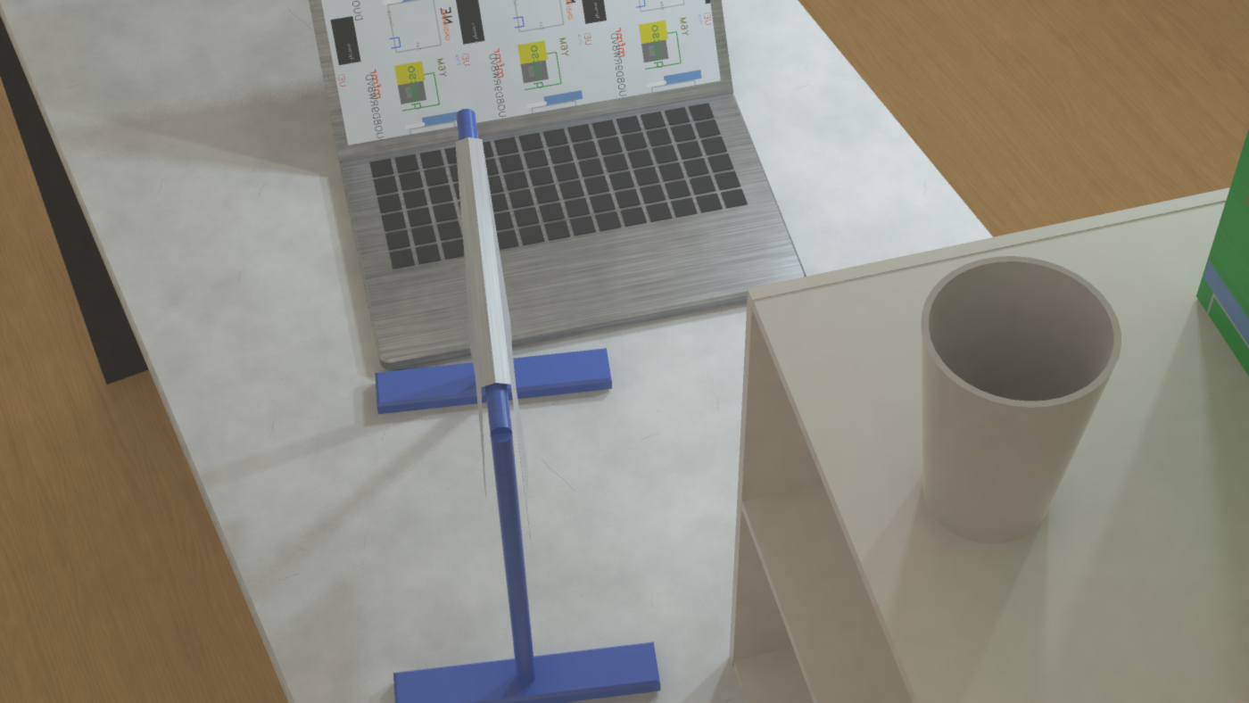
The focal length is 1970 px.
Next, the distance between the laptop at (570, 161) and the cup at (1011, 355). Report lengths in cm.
The distance is about 67.7 cm.
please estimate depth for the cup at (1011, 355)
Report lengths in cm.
Its depth is about 85.1 cm.
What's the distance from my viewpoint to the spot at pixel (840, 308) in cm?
Roughly 94.7 cm.
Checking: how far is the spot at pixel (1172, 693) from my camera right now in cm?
Roughly 81.0 cm from the viewpoint.
